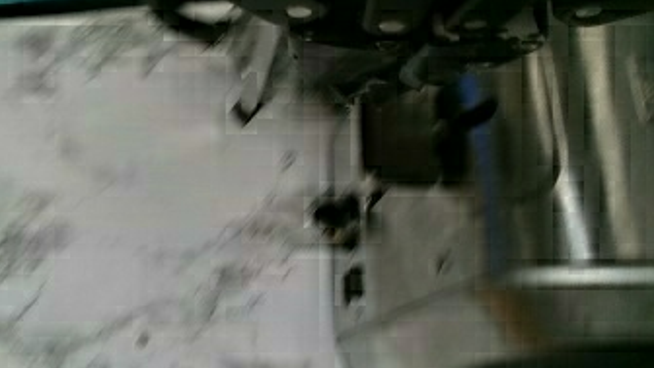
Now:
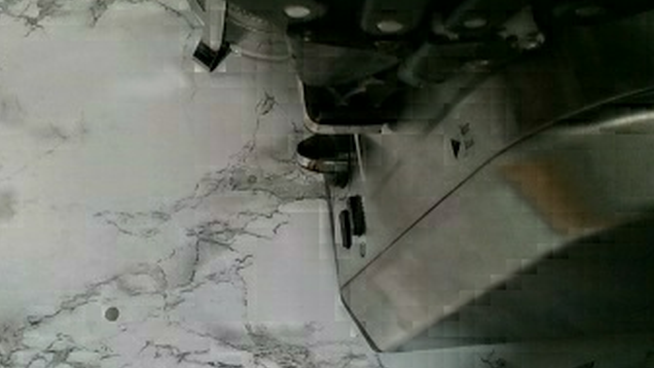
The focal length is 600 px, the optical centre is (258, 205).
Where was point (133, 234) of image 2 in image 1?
[165, 270]
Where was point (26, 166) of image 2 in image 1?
[78, 203]
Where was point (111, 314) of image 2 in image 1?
[141, 341]
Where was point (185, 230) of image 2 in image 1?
[210, 270]
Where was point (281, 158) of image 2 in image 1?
[296, 210]
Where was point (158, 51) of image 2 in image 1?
[198, 108]
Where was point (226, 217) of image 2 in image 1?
[245, 260]
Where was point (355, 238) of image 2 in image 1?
[353, 300]
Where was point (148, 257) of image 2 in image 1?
[176, 292]
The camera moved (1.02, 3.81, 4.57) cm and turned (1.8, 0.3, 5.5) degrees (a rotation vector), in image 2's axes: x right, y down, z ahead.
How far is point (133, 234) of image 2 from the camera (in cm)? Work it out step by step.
Match in image 1: (165, 270)
Lens distortion: small
With the camera's turn undone = (165, 270) rotated by (-1.8, -0.3, -5.5) degrees = (169, 298)
Disparity in y = 298 - 234 = 64 px
Pixels from centre = 298 - 205 = 93 px
Depth = (focal length * move down - pixels from centre * move ahead) / disparity = (600 * 3.81 - 93 * 4.57) / 64 = (2286 - 425.01) / 64 = 1860.99 / 64 = 29.1 cm
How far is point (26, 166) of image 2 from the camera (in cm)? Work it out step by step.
Match in image 1: (78, 203)
Lens distortion: small
With the camera's turn undone = (78, 203) rotated by (-1.8, -0.3, -5.5) degrees = (76, 239)
Disparity in y = 239 - 166 = 73 px
Pixels from centre = 239 - 205 = 34 px
Depth = (focal length * move down - pixels from centre * move ahead) / disparity = (600 * 3.81 - 34 * 4.57) / 73 = (2286 - 155.38) / 73 = 2130.62 / 73 = 29.2 cm
